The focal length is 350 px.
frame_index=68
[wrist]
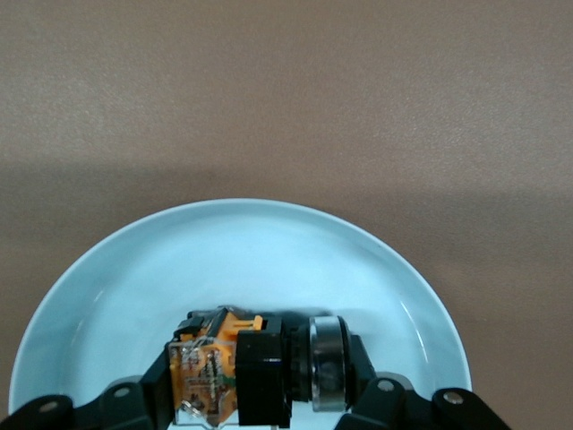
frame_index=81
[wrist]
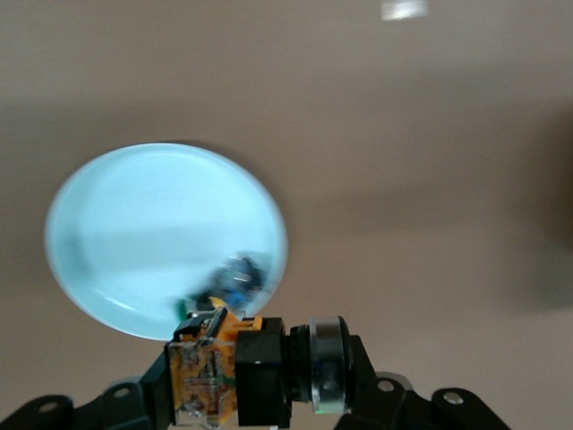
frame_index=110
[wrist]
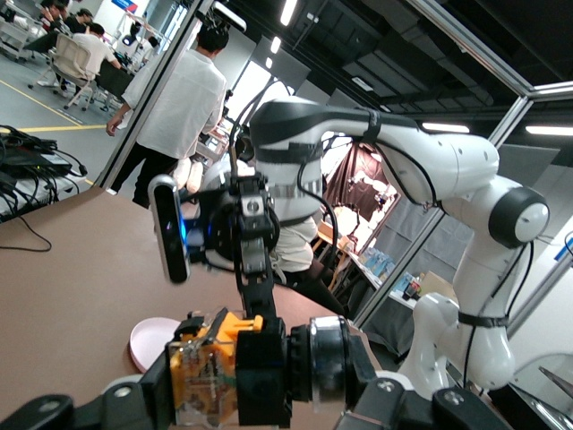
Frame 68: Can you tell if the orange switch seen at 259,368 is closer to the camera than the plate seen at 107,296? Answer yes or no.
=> yes
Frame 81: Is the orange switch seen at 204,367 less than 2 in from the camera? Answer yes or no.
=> no
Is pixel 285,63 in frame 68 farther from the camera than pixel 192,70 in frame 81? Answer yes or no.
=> no
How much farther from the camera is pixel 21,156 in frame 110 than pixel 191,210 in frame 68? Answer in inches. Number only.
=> 35.1
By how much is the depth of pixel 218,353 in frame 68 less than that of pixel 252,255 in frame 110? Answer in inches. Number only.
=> 8.4
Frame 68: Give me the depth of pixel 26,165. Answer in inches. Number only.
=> 5.7
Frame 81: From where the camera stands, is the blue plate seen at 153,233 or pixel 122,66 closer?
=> pixel 122,66
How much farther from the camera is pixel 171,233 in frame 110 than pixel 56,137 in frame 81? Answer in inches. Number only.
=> 2.2
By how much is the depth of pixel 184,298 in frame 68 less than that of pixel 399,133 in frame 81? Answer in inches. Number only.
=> 5.9
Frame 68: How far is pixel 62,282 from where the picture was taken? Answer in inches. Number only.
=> 5.2
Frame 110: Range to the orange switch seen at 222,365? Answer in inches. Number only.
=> 4.8
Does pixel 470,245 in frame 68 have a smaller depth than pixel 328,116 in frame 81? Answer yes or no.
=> yes
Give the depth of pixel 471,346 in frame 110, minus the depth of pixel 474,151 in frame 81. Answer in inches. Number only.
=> 15.0
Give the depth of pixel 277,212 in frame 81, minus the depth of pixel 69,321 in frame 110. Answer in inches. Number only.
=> -13.5
